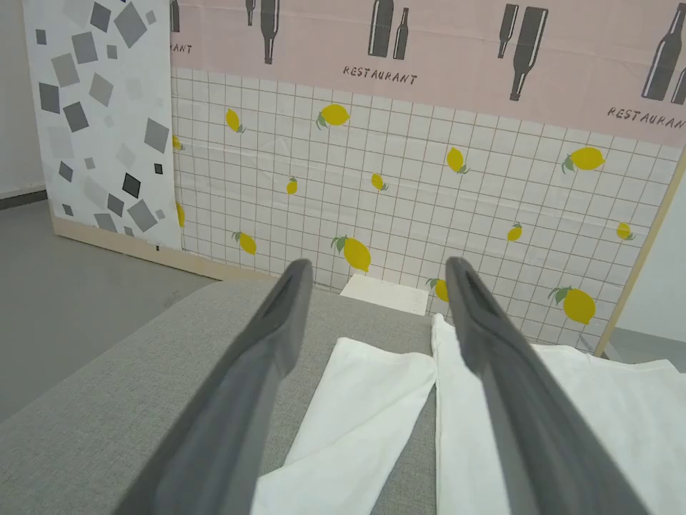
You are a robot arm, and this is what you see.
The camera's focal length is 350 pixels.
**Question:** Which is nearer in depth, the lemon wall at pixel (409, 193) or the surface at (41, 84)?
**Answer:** the lemon wall at pixel (409, 193)

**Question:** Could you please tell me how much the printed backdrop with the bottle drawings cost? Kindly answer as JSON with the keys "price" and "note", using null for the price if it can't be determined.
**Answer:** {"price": null, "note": "The photo doesn't show what the backdrop cost, so I can't tell."}

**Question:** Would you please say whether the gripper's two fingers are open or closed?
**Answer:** Open

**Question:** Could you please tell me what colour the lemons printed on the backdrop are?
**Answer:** Yellow, with green leaves

